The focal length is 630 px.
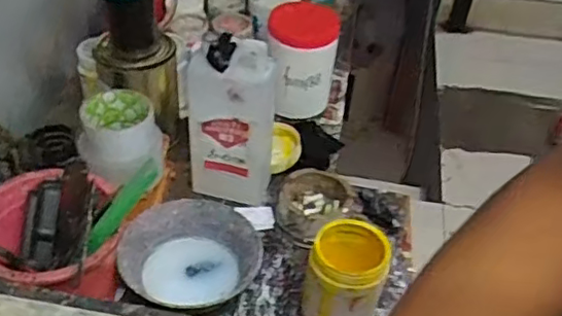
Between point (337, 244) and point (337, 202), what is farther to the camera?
point (337, 202)

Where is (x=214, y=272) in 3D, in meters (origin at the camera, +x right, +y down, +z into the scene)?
(-0.077, 0.133, 0.720)

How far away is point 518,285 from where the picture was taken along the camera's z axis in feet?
1.082

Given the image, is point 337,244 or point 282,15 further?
point 282,15

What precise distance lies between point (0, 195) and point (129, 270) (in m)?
0.158

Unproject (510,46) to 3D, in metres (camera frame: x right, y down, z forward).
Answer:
(0.895, -0.424, 2.623)

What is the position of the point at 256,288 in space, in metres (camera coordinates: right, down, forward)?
(-0.029, 0.155, 0.733)

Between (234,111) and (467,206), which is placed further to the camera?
(467,206)

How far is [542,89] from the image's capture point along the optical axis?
247.1 centimetres

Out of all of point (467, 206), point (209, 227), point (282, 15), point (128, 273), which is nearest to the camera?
point (128, 273)

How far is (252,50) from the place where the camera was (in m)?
0.737

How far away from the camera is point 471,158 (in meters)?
2.131

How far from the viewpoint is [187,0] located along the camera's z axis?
1.036 meters

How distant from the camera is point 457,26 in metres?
2.837

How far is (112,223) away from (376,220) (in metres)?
0.366

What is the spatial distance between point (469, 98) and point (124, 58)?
189.4 centimetres

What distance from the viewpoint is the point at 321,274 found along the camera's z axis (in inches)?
25.30

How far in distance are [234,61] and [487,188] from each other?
4.789 ft

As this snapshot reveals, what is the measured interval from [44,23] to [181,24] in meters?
0.283

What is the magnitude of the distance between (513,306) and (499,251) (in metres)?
0.029

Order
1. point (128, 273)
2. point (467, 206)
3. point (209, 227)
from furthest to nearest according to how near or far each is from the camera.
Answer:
point (467, 206), point (209, 227), point (128, 273)

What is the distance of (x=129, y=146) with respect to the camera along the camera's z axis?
73.0 cm

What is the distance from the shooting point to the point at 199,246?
0.747m
